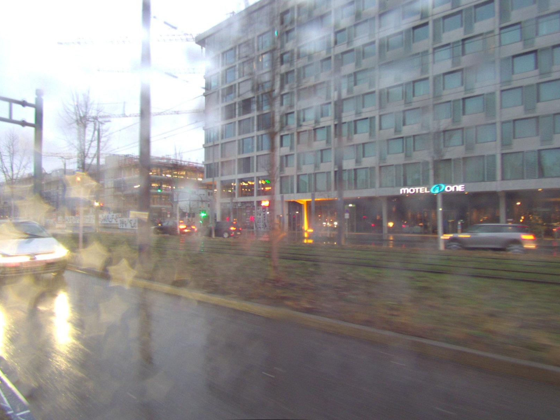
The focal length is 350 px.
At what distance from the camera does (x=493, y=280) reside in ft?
24.5

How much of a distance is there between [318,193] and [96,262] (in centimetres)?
3514

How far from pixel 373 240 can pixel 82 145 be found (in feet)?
86.5

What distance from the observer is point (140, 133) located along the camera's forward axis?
1017 cm

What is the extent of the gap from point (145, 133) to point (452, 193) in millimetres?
31839

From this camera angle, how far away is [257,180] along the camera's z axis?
54037 mm

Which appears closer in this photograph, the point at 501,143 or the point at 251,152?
the point at 501,143

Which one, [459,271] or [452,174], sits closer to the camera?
[459,271]

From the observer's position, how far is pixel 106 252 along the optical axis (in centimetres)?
1480

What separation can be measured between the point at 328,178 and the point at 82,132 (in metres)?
33.0

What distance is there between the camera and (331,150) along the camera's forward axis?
43.1 meters

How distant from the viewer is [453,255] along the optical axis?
43.0 feet

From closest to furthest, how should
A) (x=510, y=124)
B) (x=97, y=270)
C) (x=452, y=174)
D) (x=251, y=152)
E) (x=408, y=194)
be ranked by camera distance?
(x=97, y=270) < (x=510, y=124) < (x=452, y=174) < (x=408, y=194) < (x=251, y=152)

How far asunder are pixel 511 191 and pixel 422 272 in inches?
1211

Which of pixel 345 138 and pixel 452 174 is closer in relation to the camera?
pixel 452 174

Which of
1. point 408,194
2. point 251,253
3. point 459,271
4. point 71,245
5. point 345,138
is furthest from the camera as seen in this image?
point 345,138

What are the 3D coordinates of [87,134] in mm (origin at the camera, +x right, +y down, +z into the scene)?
(-7539, -2884, 13480)

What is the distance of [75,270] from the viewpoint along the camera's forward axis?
365 inches

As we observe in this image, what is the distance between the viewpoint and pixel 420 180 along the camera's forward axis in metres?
36.3

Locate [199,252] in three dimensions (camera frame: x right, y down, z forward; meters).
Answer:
(-3.14, 1.63, 13.57)

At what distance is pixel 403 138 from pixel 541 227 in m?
14.7

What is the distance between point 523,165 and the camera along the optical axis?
3103 cm

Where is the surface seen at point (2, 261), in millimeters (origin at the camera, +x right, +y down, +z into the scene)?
(-6442, 1169, 7946)
